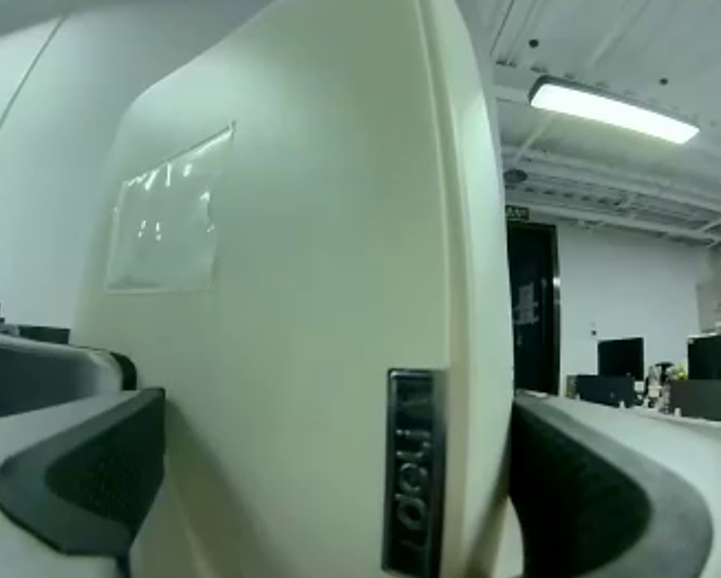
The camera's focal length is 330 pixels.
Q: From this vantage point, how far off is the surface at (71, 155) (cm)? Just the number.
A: 82.7
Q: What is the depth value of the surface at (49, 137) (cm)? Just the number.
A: 83.2
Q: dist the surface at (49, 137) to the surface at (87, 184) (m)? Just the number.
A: 0.333
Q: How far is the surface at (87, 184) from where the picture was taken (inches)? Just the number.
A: 32.3
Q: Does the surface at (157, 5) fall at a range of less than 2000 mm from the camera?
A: yes
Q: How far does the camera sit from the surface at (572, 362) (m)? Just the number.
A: 3.806
